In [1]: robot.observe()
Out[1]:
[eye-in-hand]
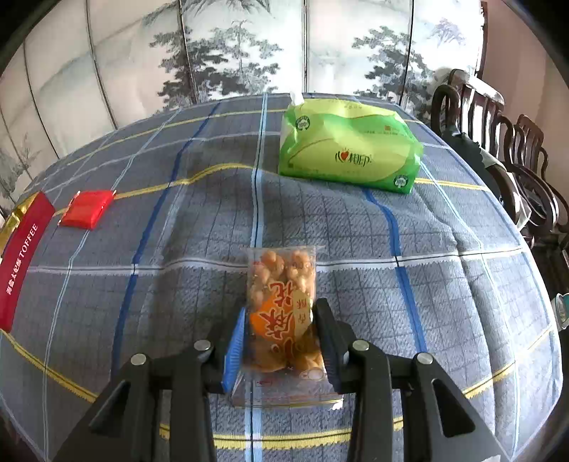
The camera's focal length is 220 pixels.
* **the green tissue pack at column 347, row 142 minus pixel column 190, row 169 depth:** -55 mm
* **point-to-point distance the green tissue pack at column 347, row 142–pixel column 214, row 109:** 339 mm
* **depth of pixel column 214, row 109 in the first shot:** 368 mm
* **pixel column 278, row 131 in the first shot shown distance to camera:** 275 mm
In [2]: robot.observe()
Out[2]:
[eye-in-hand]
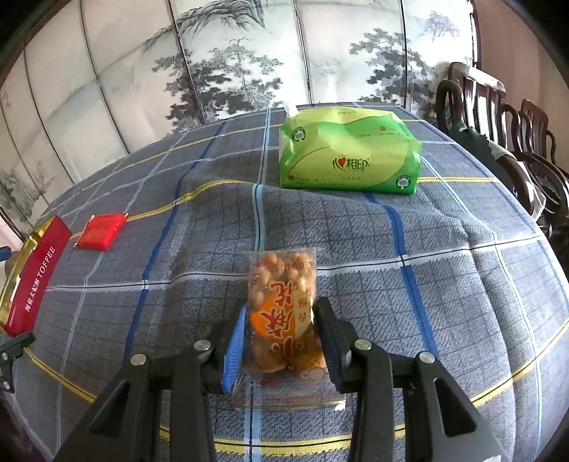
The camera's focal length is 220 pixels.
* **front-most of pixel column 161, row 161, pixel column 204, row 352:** pixel column 204, row 352
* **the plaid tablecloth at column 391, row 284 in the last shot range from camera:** 127 mm
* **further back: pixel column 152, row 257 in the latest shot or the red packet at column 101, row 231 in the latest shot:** the red packet at column 101, row 231 in the latest shot
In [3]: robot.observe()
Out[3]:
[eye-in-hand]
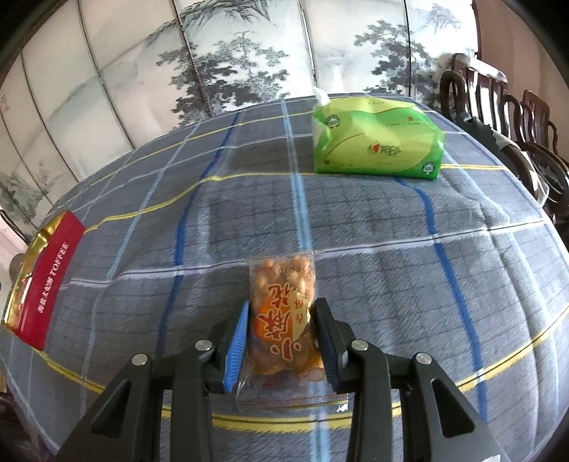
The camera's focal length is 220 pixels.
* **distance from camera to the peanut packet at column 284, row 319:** 105 mm
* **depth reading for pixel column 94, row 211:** 296 mm
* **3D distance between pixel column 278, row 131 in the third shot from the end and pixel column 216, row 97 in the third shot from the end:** 734 mm
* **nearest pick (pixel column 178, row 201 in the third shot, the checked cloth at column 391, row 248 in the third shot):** the checked cloth at column 391, row 248 in the third shot
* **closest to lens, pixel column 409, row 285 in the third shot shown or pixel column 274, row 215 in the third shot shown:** pixel column 409, row 285 in the third shot shown
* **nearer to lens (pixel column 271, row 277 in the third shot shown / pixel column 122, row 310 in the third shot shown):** pixel column 271, row 277 in the third shot shown
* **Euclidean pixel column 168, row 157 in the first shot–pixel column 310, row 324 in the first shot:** 272 mm
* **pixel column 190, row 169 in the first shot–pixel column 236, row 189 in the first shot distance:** 83 mm
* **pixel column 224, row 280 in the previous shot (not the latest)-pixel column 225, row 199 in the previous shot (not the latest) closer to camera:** pixel column 224, row 280 in the previous shot (not the latest)
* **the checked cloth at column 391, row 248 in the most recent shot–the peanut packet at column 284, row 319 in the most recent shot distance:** 92 mm
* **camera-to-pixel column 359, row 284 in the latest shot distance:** 130 mm
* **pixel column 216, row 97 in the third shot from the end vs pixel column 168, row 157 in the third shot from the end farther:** pixel column 216, row 97 in the third shot from the end
